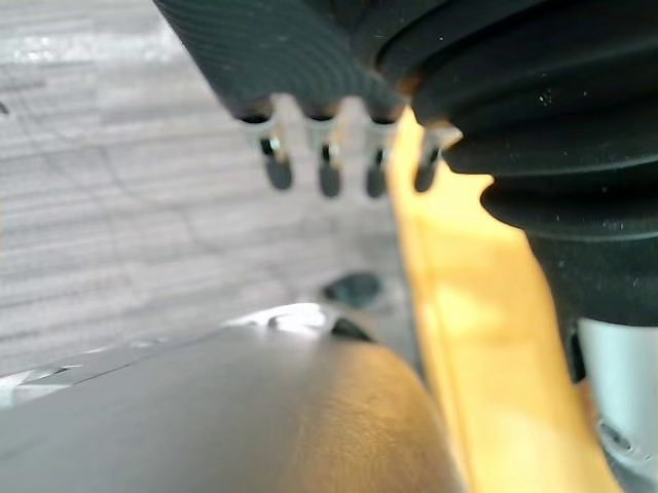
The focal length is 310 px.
point-to-point distance the floor at [104, 204]–pixel [332, 437] = 59.6 centimeters
the floor at [104, 204] depth (from camera) = 51.8 centimeters
pixel [332, 437] depth (from camera) = 9.0 centimeters
more distant of pixel [457, 288] / pixel [262, 472] = Pixel [457, 288]
estimated 3D distance, pixel [51, 30] to pixel [255, 223] = 50.6 centimeters
pixel [255, 223] range from camera = 54.7 centimeters
